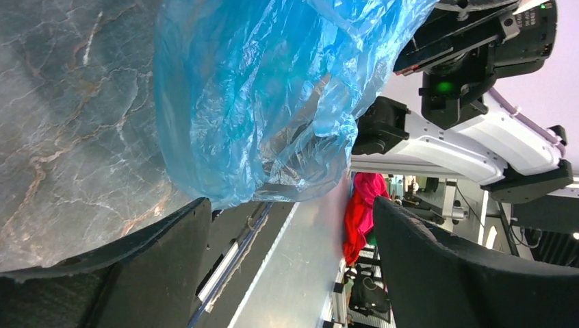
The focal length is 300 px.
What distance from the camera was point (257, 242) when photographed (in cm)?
35.6

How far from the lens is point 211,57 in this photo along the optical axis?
0.426ft

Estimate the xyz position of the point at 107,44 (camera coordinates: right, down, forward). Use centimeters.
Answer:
(-10.5, -6.9, 17.1)

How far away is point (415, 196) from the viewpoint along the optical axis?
4.595 ft

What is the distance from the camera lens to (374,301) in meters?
3.844

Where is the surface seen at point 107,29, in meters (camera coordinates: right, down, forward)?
(-0.105, -0.078, 0.170)

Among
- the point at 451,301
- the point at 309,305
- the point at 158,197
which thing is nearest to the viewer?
the point at 451,301

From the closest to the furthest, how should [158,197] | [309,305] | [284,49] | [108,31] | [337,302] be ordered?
[284,49], [108,31], [158,197], [309,305], [337,302]

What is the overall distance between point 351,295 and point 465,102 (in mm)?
4103

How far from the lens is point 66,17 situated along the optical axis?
15.0 centimetres

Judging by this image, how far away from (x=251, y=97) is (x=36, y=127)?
10.3cm

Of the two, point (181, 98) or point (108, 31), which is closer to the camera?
point (181, 98)

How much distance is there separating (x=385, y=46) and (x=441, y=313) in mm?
116

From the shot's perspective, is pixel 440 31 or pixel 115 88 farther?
pixel 440 31

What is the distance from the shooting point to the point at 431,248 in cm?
8.3

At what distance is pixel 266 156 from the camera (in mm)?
167

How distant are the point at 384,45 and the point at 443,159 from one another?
1.310 ft

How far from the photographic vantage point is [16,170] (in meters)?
0.135

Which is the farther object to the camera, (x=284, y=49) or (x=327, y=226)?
(x=327, y=226)

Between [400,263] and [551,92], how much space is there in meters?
0.693

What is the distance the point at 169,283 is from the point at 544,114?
0.767 m

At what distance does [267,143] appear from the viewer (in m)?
0.161

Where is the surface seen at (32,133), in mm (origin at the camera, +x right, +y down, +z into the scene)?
(-121, -14, 140)
